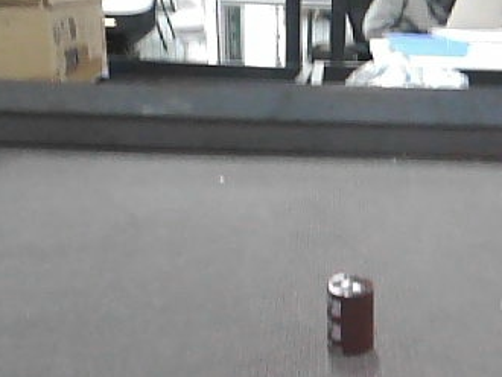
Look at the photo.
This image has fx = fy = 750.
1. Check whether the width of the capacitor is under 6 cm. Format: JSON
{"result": true}
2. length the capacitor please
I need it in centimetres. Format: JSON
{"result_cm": 4.8}
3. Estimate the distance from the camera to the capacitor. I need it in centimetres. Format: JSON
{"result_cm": 44.5}
